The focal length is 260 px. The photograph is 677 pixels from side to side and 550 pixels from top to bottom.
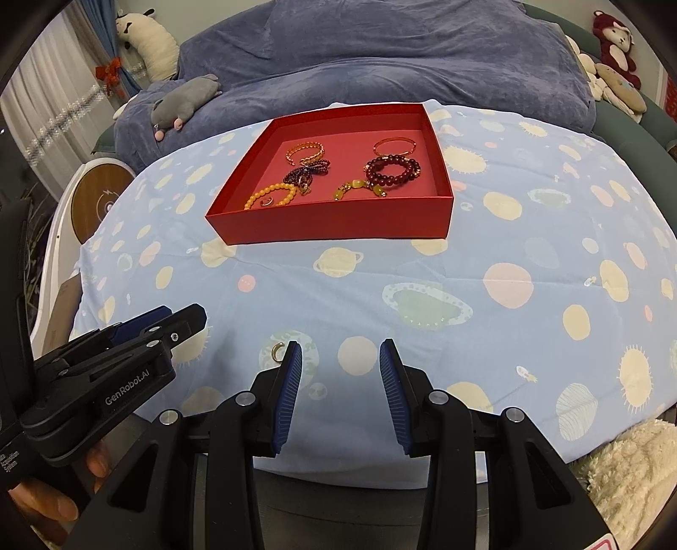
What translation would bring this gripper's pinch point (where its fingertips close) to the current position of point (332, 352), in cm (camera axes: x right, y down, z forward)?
(-0.7, 1.5, 6.6)

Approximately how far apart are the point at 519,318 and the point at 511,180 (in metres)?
0.192

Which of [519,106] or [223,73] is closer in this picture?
[519,106]

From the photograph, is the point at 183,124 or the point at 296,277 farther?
the point at 183,124

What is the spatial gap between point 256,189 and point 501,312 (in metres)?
0.324

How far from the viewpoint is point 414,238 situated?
0.774ft

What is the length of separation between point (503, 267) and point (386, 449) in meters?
0.178

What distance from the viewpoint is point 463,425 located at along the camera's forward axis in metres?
0.064

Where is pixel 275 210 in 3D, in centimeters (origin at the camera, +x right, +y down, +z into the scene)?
(-5.8, -6.7, 22.5)

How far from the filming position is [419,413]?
0.074 m

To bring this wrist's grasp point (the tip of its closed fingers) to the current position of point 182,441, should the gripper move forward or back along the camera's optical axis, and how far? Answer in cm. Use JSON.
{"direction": "back", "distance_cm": 7.2}

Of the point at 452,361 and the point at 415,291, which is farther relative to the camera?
the point at 415,291

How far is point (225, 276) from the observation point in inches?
10.13

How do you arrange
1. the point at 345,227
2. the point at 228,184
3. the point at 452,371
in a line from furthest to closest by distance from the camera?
the point at 228,184, the point at 345,227, the point at 452,371

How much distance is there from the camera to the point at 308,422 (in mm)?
169

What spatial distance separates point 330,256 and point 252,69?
56.79 inches

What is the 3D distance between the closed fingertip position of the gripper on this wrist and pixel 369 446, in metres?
0.079

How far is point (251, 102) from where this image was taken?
806 millimetres

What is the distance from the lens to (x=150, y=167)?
55.2 cm

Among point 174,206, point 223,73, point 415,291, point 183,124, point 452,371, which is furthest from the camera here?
point 223,73

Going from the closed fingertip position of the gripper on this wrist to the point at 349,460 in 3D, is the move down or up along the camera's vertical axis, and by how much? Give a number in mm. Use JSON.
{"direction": "down", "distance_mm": 83}

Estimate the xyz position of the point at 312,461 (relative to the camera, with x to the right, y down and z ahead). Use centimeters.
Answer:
(-1.9, 12.4, 15.3)

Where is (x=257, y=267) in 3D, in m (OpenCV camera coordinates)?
(-0.082, -0.017, 0.253)

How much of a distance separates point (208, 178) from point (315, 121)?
0.676ft

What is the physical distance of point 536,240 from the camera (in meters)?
0.208

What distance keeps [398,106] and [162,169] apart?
0.567 m

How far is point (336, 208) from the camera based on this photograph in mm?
216
